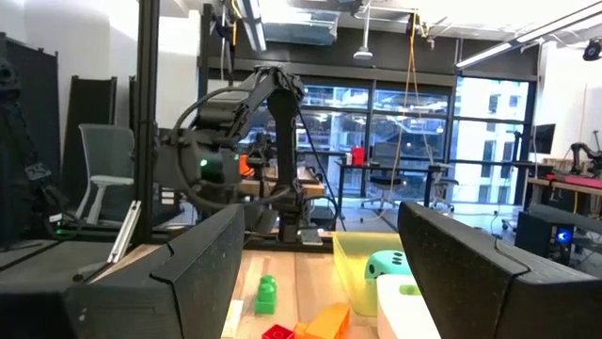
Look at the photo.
Question: how far is the orange block seen at (x=333, y=315) in front of gripper along the direction its pointing
(in inches) Answer in JSON.
Answer: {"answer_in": 9.6}

Question: Q: in the gripper frame, how should the end effector translate to align with the orange block seen at (x=333, y=315)? (in inches) Answer in JSON. Use signs: + is right and up.
Answer: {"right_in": 1.5, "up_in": -11.8}

